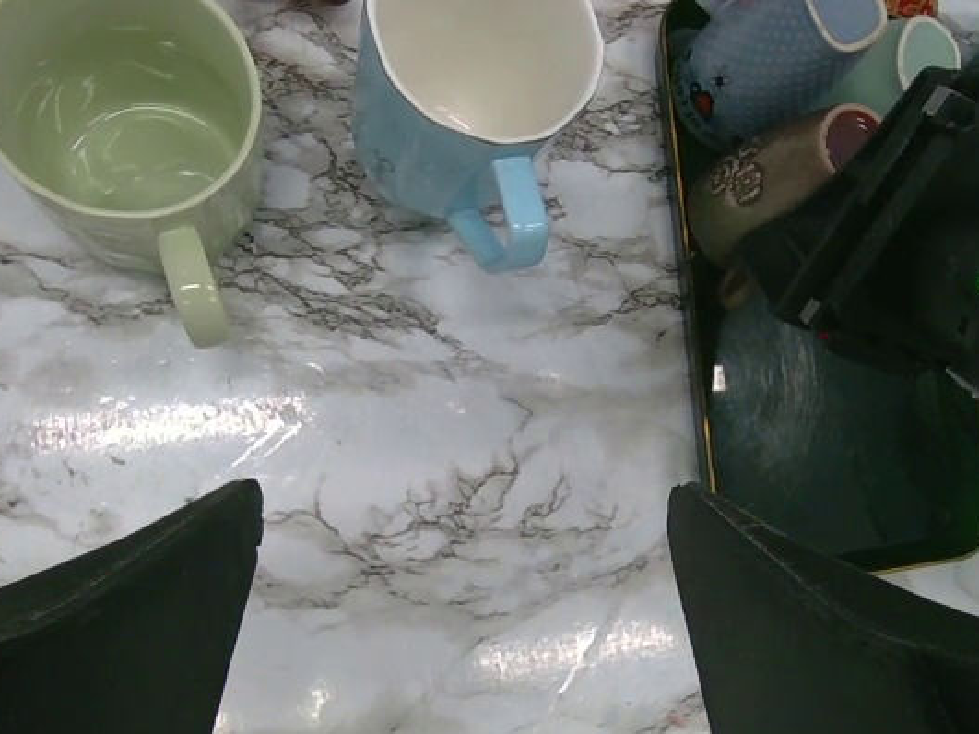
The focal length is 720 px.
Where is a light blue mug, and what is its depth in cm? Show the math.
Pixel: (478, 48)
Edges: (354, 102), (575, 117)
Size in pixels = √((575 − 354)² + (117 − 102)²) = 222 px
Physical size ≈ 8.3 cm
Distance from the camera = focal length × physical size / size in pixels = 720 × 8.3 / 222 = 26.9 cm
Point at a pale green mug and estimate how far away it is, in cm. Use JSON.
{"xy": [113, 80], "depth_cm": 28.6}
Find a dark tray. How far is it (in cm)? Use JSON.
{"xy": [860, 461], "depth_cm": 40.0}
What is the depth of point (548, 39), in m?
0.26
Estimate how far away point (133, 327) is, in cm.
30.5
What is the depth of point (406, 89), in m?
0.25
